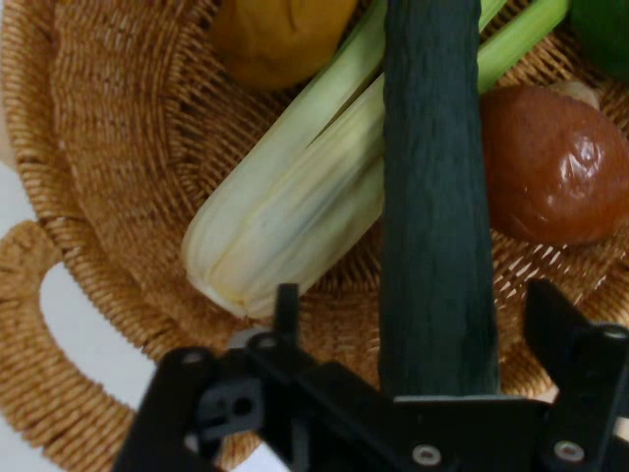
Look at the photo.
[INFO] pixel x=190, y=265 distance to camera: 0.234 m.
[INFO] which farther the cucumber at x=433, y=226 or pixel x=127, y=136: Pixel x=127, y=136.
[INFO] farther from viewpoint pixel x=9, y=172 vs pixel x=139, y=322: Pixel x=9, y=172.
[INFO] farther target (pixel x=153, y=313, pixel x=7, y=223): Pixel x=7, y=223.
